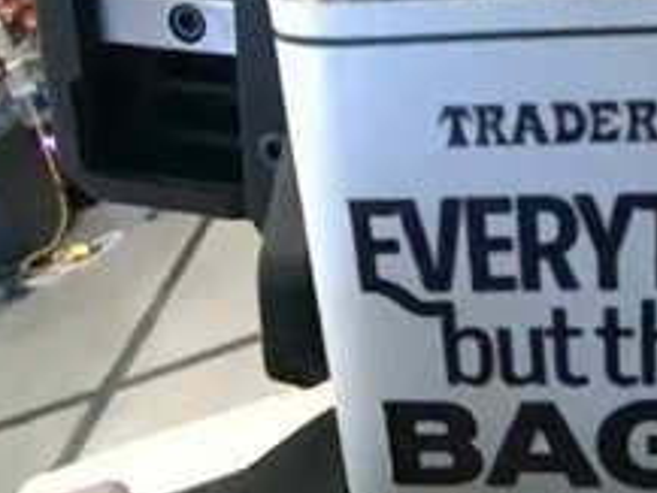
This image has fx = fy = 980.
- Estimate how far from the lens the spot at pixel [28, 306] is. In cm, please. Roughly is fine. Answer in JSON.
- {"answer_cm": 401}
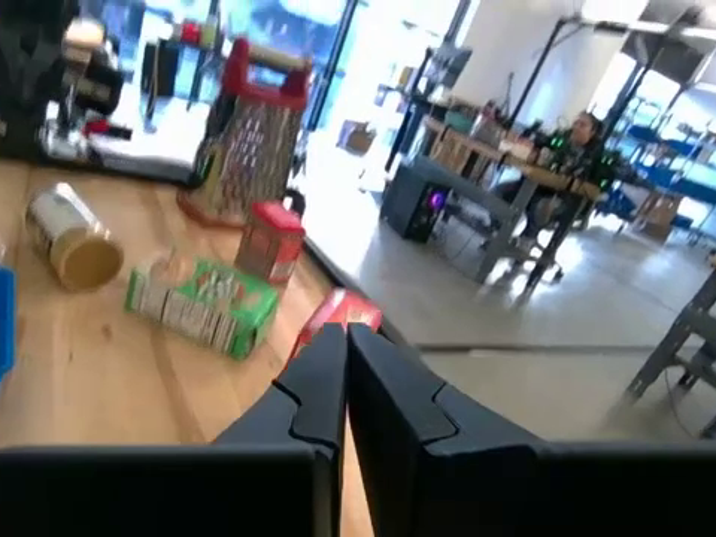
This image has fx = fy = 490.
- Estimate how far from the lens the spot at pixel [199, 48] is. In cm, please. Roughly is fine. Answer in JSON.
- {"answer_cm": 393}
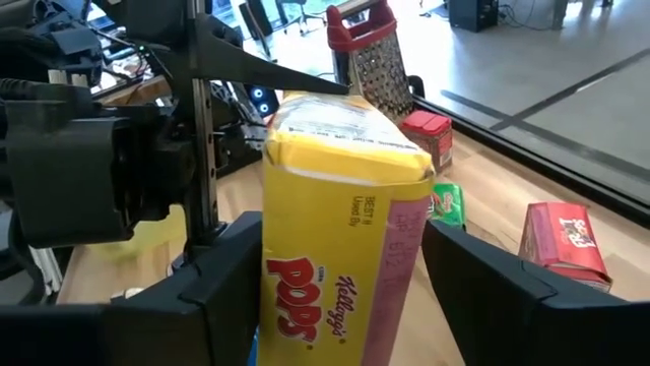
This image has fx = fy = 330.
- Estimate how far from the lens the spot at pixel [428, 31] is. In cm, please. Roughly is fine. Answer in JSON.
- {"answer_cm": 342}
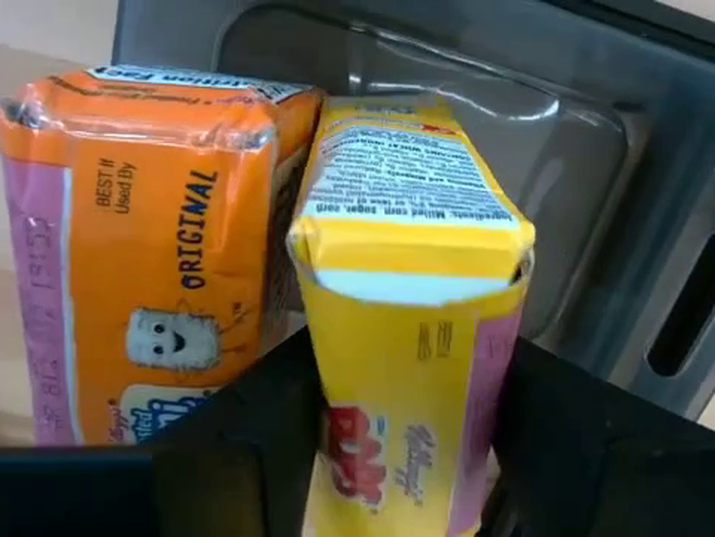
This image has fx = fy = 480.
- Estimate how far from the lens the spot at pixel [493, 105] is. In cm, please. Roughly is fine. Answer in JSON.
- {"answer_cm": 20}
